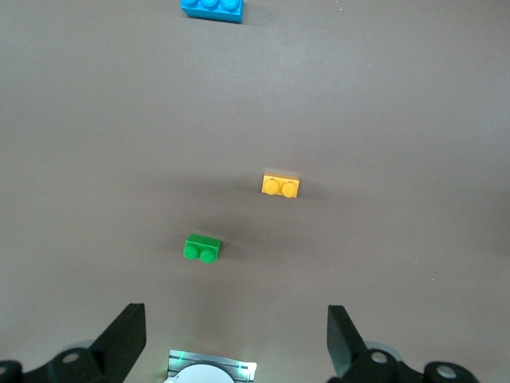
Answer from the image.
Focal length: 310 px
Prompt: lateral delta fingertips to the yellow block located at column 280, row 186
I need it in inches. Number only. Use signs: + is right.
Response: 1.9

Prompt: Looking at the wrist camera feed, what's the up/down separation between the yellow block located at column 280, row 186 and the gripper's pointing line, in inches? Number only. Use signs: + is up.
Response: 1.7

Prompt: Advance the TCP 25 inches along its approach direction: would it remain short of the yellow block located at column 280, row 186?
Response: no

